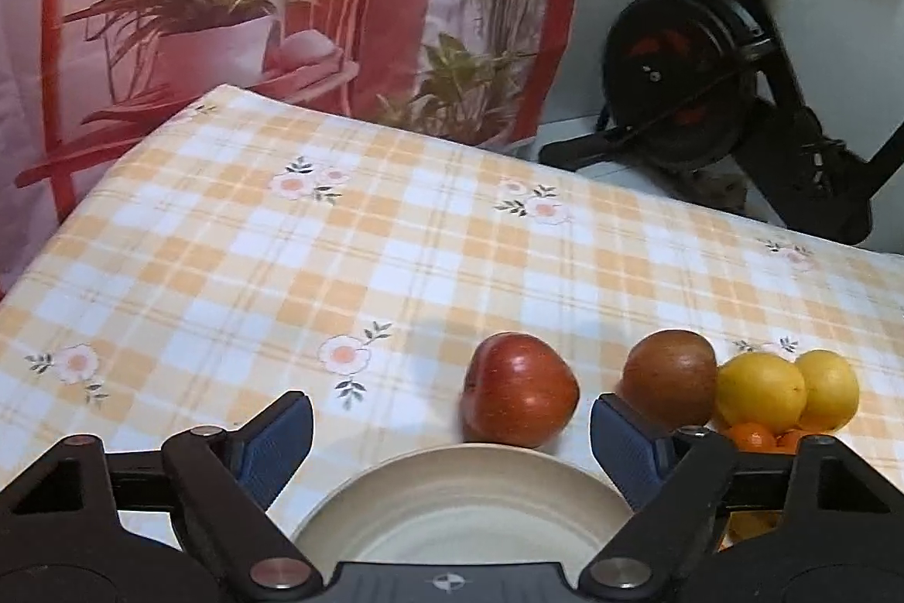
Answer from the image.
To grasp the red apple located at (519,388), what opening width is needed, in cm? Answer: Roughly 6.1cm
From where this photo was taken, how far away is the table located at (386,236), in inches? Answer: Roughly 17.0in
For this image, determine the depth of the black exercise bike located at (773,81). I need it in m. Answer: Roughly 1.142m
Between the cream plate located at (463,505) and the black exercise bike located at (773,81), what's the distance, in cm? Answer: Roughly 126.7cm
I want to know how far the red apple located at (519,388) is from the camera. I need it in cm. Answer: Roughly 28.1cm
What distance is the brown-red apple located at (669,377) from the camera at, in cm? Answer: Roughly 30.5cm
